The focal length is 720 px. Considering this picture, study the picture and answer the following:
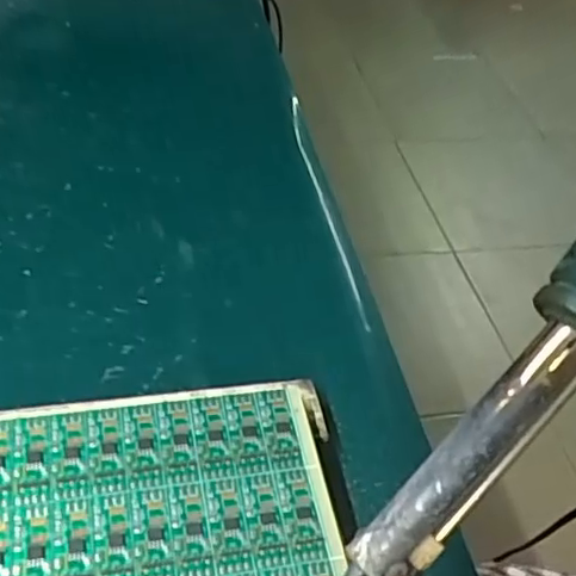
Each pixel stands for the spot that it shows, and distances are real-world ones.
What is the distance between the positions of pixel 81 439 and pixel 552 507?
519 mm

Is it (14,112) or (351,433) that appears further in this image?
(14,112)

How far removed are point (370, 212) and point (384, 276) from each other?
23.67 inches

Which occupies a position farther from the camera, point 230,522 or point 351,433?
point 351,433

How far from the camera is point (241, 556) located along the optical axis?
0.219m

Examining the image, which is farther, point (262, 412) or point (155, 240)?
point (155, 240)

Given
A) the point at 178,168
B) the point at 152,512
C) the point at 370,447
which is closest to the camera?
the point at 152,512

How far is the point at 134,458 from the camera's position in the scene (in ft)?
0.774

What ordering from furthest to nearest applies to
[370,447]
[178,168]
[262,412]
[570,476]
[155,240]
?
[570,476]
[178,168]
[155,240]
[370,447]
[262,412]

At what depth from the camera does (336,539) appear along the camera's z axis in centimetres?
22.5

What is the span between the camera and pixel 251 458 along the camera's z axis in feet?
0.795

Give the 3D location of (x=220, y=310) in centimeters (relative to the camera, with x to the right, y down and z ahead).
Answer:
(-3.1, 1.1, 32.4)

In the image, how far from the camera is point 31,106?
0.424m

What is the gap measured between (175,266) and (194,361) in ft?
0.187

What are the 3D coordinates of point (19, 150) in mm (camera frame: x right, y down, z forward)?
(-148, -75, 396)

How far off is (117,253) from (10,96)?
0.151m

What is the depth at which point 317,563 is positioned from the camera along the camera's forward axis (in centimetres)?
22.0

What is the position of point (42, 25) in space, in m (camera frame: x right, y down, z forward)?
(-0.166, -0.176, 0.493)

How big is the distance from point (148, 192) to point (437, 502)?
0.814 feet

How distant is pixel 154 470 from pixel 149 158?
0.691ft

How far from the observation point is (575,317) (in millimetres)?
183

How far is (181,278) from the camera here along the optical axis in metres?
0.337

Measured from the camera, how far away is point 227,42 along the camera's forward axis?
1.635 ft
